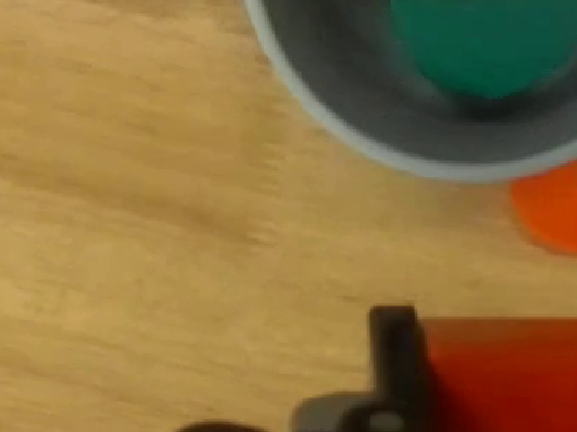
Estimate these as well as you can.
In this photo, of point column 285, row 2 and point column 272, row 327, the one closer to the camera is point column 285, row 2.
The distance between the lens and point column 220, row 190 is ten inches.
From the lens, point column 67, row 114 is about ten inches away.
